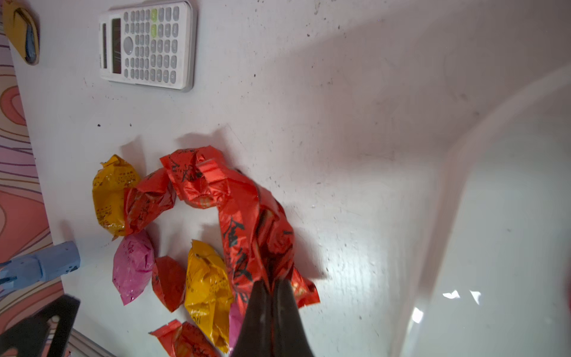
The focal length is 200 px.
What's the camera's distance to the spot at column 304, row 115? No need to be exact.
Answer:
0.18 meters
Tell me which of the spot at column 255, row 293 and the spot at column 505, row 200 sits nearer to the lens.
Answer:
the spot at column 255, row 293
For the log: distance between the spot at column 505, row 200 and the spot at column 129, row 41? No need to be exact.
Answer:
0.39 meters
